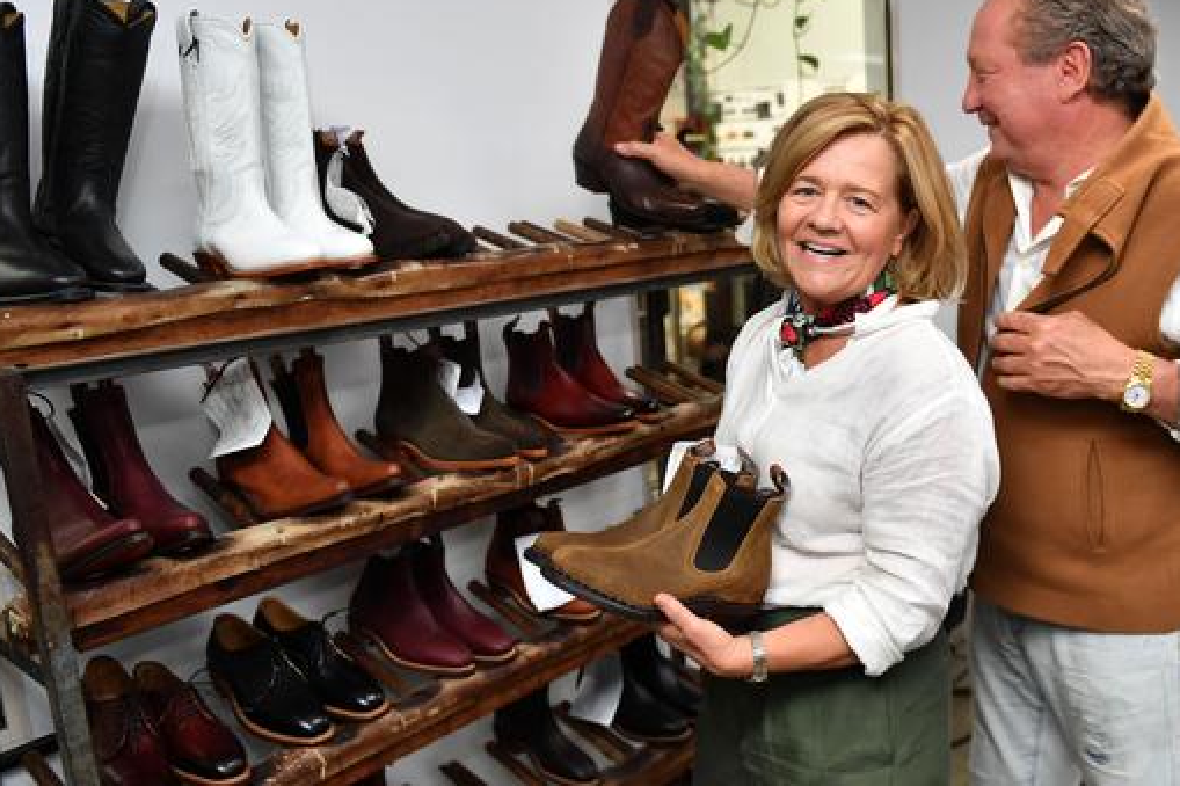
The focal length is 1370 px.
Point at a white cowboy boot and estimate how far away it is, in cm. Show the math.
Pixel: (232, 154)
Opposite edges: (198, 12), (258, 274)
Size in the image = √((258 - 198)² + (274 - 12)²) = 269 px
Physical size ≈ 31.4 cm
Distance from the camera = focal length × physical size / size in the image = 1370 × 31.4 / 269 = 159.9 cm
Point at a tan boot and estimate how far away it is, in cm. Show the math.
Pixel: (685, 557)
Opposite edges: (557, 585), (773, 527)
Size in the image = √((773 - 557)² + (585 - 527)²) = 224 px
Physical size ≈ 23.0 cm
Distance from the camera = focal length × physical size / size in the image = 1370 × 23.0 / 224 = 140.7 cm
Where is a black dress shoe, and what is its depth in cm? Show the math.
Pixel: (321, 664)
Opposite edges: (260, 603), (379, 715)
Size in the image = √((379 - 260)² + (715 - 603)²) = 163 px
Physical size ≈ 21.2 cm
Distance from the camera = focal length × physical size / size in the image = 1370 × 21.2 / 163 = 178.2 cm
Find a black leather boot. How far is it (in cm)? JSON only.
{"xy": [91, 131], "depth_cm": 154.1}
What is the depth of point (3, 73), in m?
1.47
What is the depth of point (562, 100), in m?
2.36
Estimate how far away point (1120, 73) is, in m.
1.65
